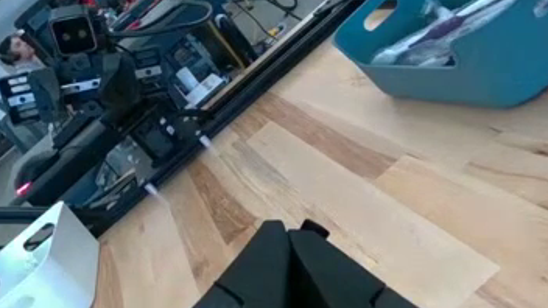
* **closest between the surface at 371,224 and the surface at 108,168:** the surface at 371,224
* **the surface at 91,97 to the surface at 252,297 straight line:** 537 millimeters
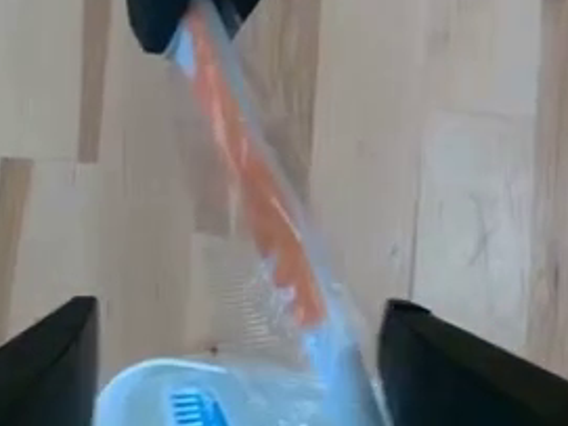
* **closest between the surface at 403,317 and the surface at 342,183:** the surface at 403,317
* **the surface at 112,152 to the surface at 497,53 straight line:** 163 millimeters
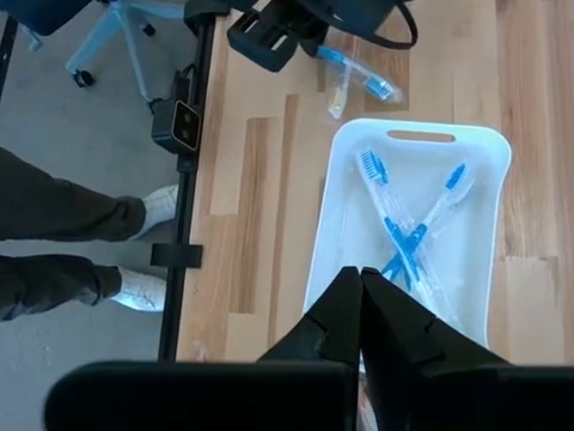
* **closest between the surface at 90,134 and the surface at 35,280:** the surface at 35,280
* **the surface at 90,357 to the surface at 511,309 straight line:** 1450 millimeters
